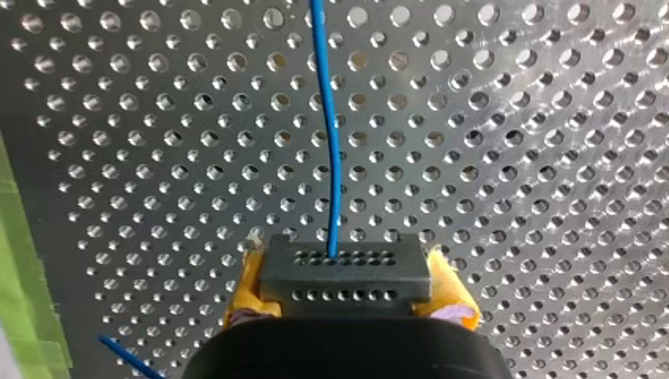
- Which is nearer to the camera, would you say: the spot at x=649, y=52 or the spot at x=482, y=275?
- The spot at x=649, y=52
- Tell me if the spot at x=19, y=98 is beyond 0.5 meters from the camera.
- No
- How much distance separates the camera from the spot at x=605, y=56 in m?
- 0.226 meters
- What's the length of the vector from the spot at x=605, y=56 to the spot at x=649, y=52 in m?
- 0.020 meters
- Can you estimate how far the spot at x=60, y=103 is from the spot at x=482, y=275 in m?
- 0.258 meters
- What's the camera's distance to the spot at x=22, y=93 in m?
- 0.252 meters
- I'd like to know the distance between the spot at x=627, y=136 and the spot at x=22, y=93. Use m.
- 0.316 meters
